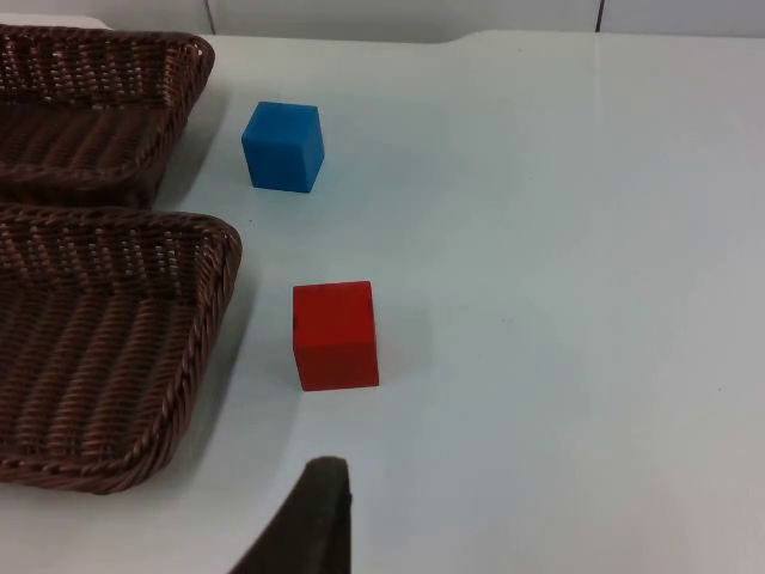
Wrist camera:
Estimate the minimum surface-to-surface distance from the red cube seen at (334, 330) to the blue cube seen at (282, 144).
14.4 centimeters

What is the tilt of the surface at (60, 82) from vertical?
19 degrees

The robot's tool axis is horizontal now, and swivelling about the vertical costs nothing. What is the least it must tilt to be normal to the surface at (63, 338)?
89 degrees

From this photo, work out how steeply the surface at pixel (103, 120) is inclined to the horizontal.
3 degrees

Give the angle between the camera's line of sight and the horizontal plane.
48 degrees

